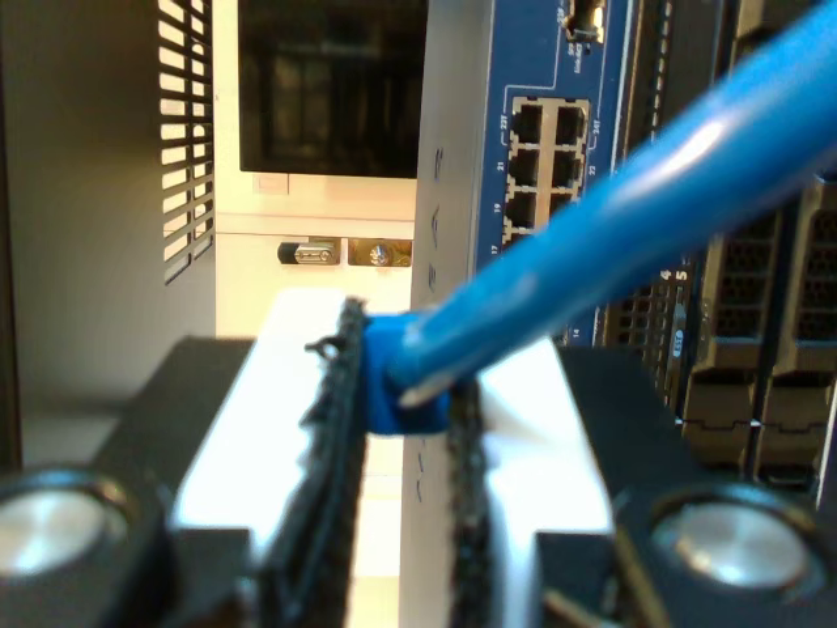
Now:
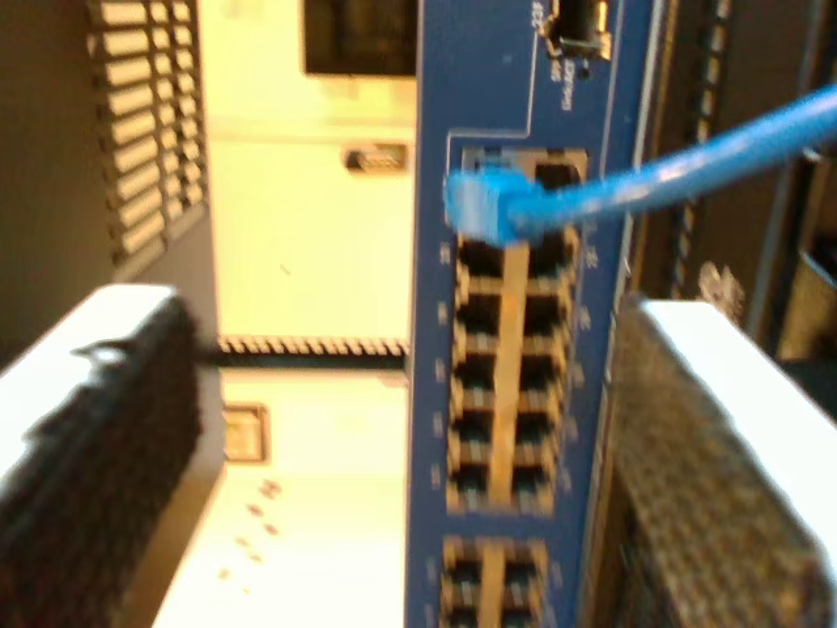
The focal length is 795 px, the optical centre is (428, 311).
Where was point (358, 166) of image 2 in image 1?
[293, 259]
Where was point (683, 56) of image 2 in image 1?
[646, 38]
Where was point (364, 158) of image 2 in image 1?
[298, 251]
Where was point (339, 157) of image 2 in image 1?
[274, 249]
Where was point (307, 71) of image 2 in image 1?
[244, 168]
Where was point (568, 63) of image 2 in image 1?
[578, 44]
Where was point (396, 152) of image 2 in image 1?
[329, 245]
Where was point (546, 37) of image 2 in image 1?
[565, 28]
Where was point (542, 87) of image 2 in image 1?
[562, 59]
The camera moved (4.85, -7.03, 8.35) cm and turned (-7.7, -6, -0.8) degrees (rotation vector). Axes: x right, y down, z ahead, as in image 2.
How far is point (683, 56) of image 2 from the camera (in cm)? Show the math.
Match in image 1: (646, 38)
Lens distortion: small
With the camera's turn undone = (646, 38) rotated by (7.7, 6, 0.8) degrees = (760, -97)
Shift in y = -97 - 56 = -153 px
Pixels from centre = -97 - 311 = -408 px
Depth = (focal length * move down - pixels from centre * move ahead) / shift = (795 * (-7.03) - (-408) * 8.35) / (-153) = (-5588.85 - (-3406.8)) / (-153) = -2182.05 / (-153) = 14.3 cm
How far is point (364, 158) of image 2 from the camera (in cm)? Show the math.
Match in image 1: (298, 251)
Lens distortion: small
With the camera's turn undone = (298, 251) rotated by (7.7, 6, 0.8) degrees = (382, 142)
Shift in x = 382 - 364 = 18 px
Pixels from centre = 382 - 428 = -46 px
Depth = (focal length * move right - pixels from centre * move ahead) / shift = (795 * 4.85 - (-46) * 8.35) / 18 = (3855.75 - (-384.1)) / 18 = 4239.85 / 18 = 235.5 cm
